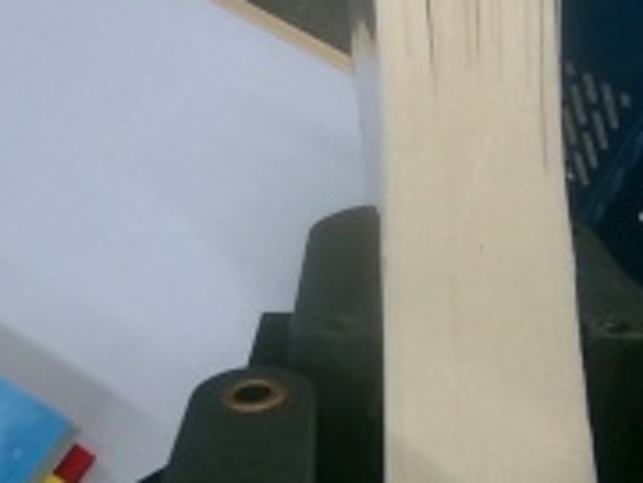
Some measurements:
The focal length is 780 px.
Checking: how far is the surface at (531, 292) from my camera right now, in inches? Roughly 2.9in from the viewpoint.
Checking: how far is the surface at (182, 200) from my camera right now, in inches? Roughly 20.2in from the viewpoint.
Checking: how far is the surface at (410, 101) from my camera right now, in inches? Roughly 3.1in from the viewpoint.
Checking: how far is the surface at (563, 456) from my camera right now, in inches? Roughly 2.8in from the viewpoint.
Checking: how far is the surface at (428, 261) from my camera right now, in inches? Roughly 3.0in from the viewpoint.
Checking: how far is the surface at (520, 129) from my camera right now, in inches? Roughly 3.1in from the viewpoint.
